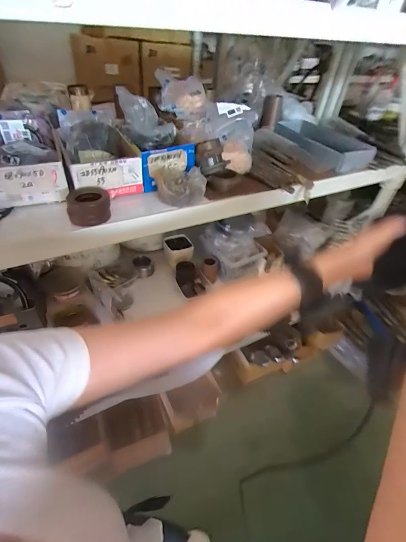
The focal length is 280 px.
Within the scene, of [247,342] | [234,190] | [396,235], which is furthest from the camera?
[247,342]

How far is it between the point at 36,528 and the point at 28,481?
0.024 m

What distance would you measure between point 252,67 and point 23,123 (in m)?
0.755

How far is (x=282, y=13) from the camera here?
1.575 feet

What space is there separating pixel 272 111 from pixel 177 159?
578 millimetres

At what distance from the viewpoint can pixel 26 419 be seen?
0.605 ft

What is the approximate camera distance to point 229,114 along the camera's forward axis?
72.4 centimetres

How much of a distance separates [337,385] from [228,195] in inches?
50.50

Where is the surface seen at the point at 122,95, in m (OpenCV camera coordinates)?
(-0.196, -0.429, 0.692)

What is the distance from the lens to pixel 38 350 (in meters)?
0.211

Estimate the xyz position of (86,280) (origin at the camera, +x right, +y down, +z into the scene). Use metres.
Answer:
(-0.370, 0.031, 0.901)

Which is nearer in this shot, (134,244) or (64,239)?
(64,239)

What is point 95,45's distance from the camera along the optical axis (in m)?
1.604

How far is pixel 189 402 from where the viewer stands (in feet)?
3.611

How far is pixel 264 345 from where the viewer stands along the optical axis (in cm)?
133.9

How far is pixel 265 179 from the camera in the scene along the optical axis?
75.6 cm

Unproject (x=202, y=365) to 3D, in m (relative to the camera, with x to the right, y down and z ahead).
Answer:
(-0.002, 0.350, 1.046)

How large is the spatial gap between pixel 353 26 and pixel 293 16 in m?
0.169

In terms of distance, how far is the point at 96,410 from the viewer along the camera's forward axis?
967mm

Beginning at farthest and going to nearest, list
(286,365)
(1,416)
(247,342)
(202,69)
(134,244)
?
(202,69) → (286,365) → (247,342) → (134,244) → (1,416)

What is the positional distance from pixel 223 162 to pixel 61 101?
57.9cm

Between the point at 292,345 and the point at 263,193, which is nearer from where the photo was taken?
the point at 263,193

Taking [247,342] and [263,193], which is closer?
[263,193]
